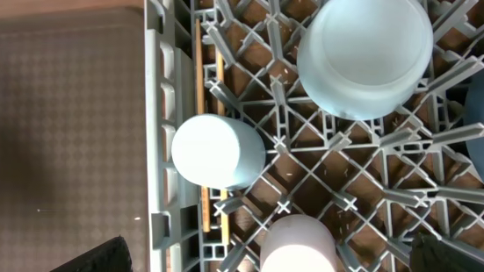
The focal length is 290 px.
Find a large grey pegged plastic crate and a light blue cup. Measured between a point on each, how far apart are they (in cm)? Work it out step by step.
Large grey pegged plastic crate: at (156, 176), depth ~ 23.8 cm
Light blue cup: at (218, 152), depth ~ 22.4 cm
Offset across the image ~ 5.8 cm
Depth offset = 23.8 - 22.4 = 1.4 cm
Straight-line distance = sqrt(offset across the image**2 + depth offset**2) = sqrt(5.8**2 + 1.4**2) = 6.0 cm
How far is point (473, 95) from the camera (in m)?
0.250
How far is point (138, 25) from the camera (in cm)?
35.5
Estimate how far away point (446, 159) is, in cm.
29.1
